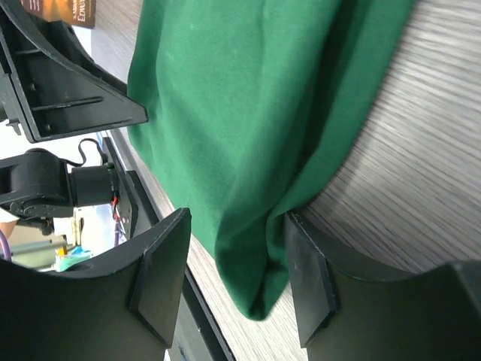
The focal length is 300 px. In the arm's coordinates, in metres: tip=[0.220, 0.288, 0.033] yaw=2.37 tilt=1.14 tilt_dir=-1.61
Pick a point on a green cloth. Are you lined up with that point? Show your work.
Green cloth: at (237, 86)
Spot straight below the gripper: (236, 215)
Error right in the picture ≈ -0.013 m
Error up in the picture ≈ 0.066 m
Picture right, in the arm's axes = (cos(yaw), sin(yaw)) = (cos(2.37), sin(2.37)) = (-0.717, 0.697)
Picture up, in the arm's axes = (-sin(yaw), cos(yaw)) = (-0.697, -0.717)
Move = error right × picture right + error up × picture up = -0.013 × (-0.717, 0.697) + 0.066 × (-0.697, -0.717) = (-0.037, -0.056) m
Target = tip + move = (0.220, 0.288) + (-0.037, -0.056) = (0.183, 0.232) m
Length of the move = √((-0.037)² + (-0.056)²) = 0.067 m
Lined up (within 0.02 m)? 0.067 ≥ 0.02, so no
